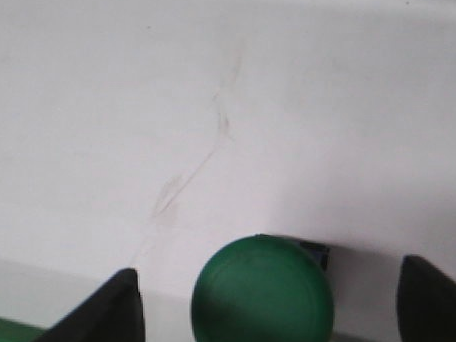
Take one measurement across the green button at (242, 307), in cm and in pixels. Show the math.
Real size ≈ 3.8 cm
Edge pixels: (192, 303), (332, 316)
Size in pixels = √((332 - 192)² + (316 - 303)²) = 141 px
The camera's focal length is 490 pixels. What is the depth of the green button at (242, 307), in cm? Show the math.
Depth = focal length · real size / size in pixels = 490 · 3.8 / 141 = 13.2 cm
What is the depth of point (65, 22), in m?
0.243
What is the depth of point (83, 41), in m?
0.240
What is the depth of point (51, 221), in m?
0.225
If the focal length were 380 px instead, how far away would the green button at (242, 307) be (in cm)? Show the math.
Depth = focal length · real size / size in pixels = 380 · 3.8 / 141 = 10.2 cm
